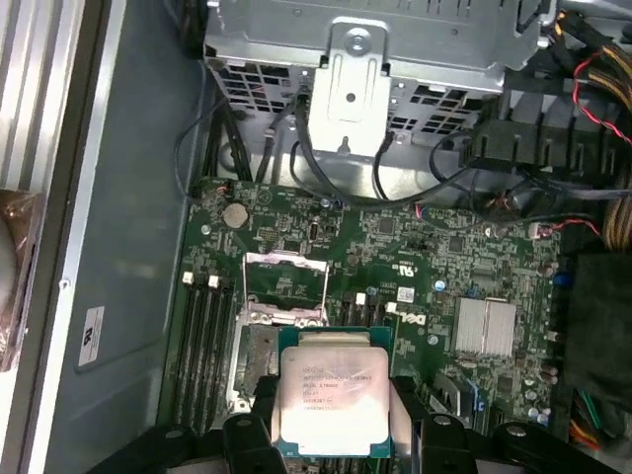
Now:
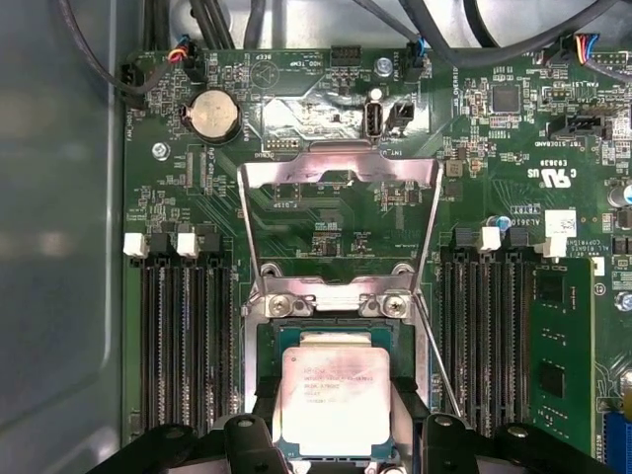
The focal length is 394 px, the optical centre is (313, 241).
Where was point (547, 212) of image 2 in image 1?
[399, 288]
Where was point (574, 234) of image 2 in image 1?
[411, 301]
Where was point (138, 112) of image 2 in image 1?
[197, 207]
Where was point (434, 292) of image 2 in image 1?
[335, 321]
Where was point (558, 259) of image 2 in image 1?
[390, 313]
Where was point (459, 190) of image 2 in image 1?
[355, 270]
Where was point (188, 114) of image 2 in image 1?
[222, 213]
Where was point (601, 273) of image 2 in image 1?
[423, 323]
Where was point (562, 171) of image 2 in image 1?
[410, 267]
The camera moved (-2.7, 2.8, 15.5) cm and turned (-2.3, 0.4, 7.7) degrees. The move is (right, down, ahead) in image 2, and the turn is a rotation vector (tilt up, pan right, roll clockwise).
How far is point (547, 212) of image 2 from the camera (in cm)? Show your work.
In image 1: (399, 288)
Lens distortion: small
With the camera's turn undone = (399, 288) rotated by (2.3, -0.4, -7.7) degrees = (400, 260)
Shift in x = 400 − 547 = -147 px
Pixels from centre = 400 − 313 = 87 px
Depth = (focal length × move right − pixels from centre × move ahead) / shift = (394 × (-2.7) − 87 × 15.5) / (-147) = (-1063.8 − 1348.5) / (-147) = -2412.3 / (-147) = 16.4 cm
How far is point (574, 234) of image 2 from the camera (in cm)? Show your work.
In image 1: (411, 301)
Lens distortion: small
With the camera's turn undone = (411, 301) rotated by (2.3, -0.4, -7.7) degrees = (414, 271)
Shift in x = 414 − 574 = -160 px
Pixels from centre = 414 − 313 = 101 px
Depth = (focal length × move right − pixels from centre × move ahead) / shift = (394 × (-2.7) − 101 × 15.5) / (-160) = (-1063.8 − 1565.5) / (-160) = -2629.3 / (-160) = 16.4 cm
